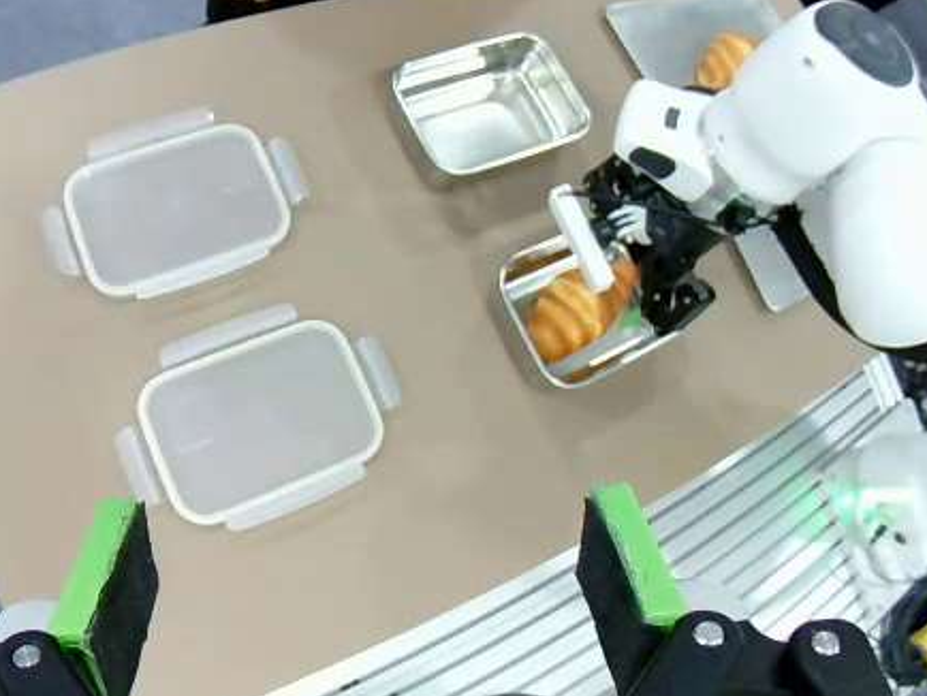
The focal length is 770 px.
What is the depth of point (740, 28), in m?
0.917
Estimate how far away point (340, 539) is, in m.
0.615
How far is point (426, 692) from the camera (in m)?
0.716
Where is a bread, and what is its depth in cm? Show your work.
Pixel: (569, 317)
Edges: (565, 273), (601, 333)
Size in pixels = √((601 − 565)² + (333 − 273)²) = 70 px
Actual size ≈ 6.4 cm
Depth = focal length × actual size ÷ size in pixels = 770 × 6.4 ÷ 70 = 70.4 cm
